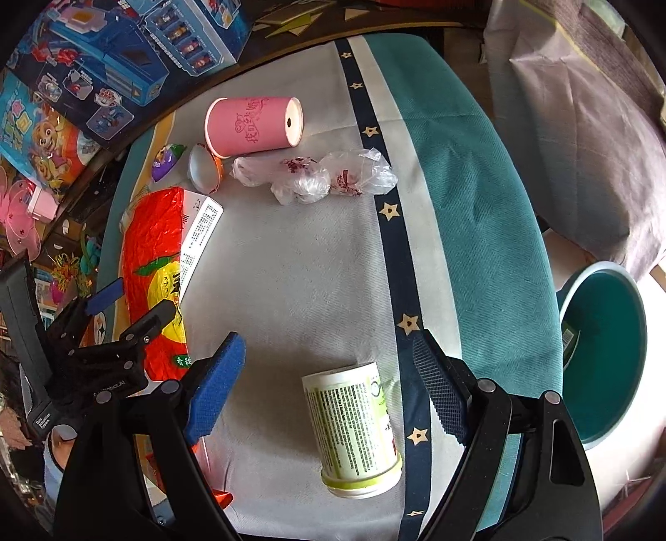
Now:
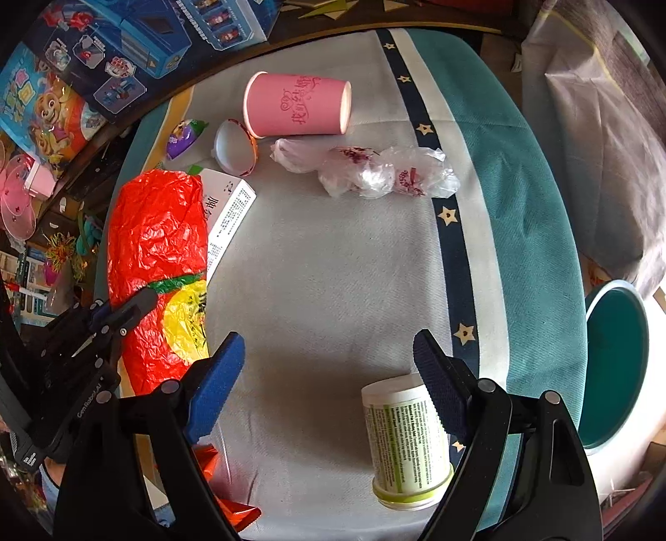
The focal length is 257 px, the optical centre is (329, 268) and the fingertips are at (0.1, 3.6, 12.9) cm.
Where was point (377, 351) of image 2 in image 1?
[323, 342]
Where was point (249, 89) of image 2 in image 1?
[209, 116]
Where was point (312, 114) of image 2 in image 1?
[262, 132]
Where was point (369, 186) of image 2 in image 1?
[306, 192]
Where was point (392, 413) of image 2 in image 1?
[321, 396]
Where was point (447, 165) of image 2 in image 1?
[380, 163]
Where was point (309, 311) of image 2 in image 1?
[265, 308]
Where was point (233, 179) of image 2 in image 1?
[201, 197]
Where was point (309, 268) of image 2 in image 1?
[264, 269]
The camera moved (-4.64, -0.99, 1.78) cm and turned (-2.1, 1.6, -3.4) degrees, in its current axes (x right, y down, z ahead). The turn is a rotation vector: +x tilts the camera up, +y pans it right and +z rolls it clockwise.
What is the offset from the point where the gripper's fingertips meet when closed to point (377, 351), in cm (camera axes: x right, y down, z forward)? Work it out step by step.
In image 1: (323, 342)
Lens distortion: small
With the camera's turn undone = (323, 342) rotated by (2.1, -1.6, 3.4) degrees = (312, 331)
Disparity in x = 312 - 377 = -65 px
Pixels from centre = 312 - 329 = -17 px
Depth = (focal length * move right - pixels from centre * move ahead) / disparity = (257 * (-4.64) - (-17) * 1.78) / (-65) = (-1192.48 - (-30.26)) / (-65) = -1162.22 / (-65) = 17.9 cm
Right of the camera ~ 3.5 cm
Down from the camera ~ 6.0 cm
From the fingertips = (right, down, depth) - fingertips = (3.5, 6.0, 17.9) - (0.1, 3.6, 12.9) = (3.4, 2.4, 5.0) cm
Between the fingers? no
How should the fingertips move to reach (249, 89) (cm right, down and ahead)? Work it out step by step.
In image 1: (209, 116)
Lens distortion: too large to triangulate
Estimated depth ~ 17.6 cm
Right of the camera ~ -6.9 cm
Down from the camera ~ -15.6 cm
From the fingertips = (right, down, depth) - fingertips = (-6.9, -15.6, 17.6) - (0.1, 3.6, 12.9) = (-7.0, -19.2, 4.7) cm
Between the fingers? no
